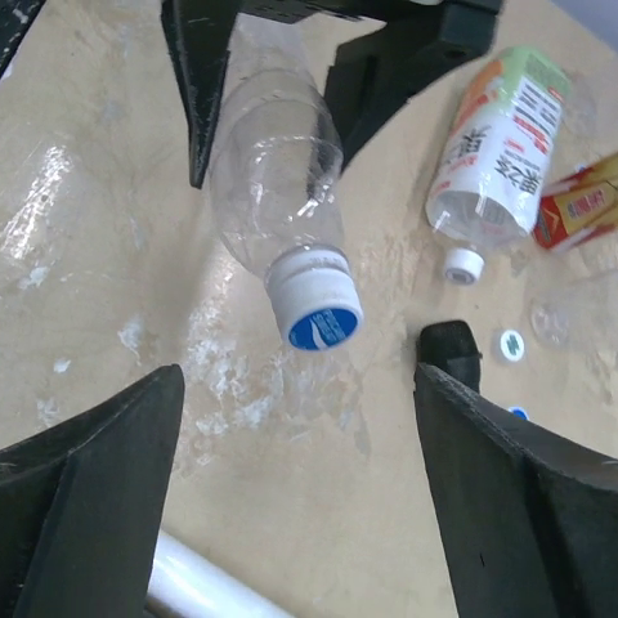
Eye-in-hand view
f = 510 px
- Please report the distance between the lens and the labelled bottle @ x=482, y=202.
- 40.1 cm
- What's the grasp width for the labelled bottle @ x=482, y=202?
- 8.5 cm
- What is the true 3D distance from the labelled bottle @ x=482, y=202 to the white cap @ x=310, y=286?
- 28.2 cm
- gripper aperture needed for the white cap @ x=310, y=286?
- 2.9 cm
